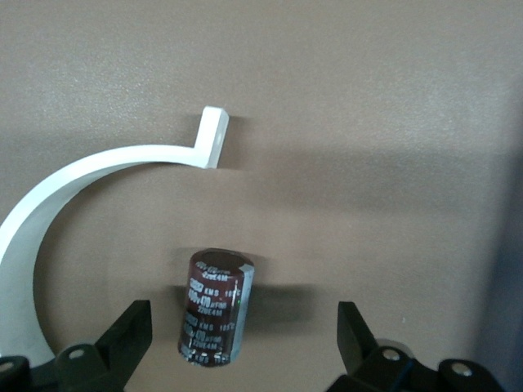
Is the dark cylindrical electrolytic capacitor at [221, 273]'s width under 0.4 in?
no
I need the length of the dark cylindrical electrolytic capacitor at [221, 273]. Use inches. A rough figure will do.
I make the dark cylindrical electrolytic capacitor at [221, 273] about 2 in.
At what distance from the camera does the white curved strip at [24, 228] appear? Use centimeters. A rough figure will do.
It's 14 cm away.
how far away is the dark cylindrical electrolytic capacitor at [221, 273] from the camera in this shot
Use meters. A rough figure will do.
About 0.13 m.
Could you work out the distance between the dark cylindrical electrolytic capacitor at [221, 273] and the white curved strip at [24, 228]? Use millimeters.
About 87 mm.
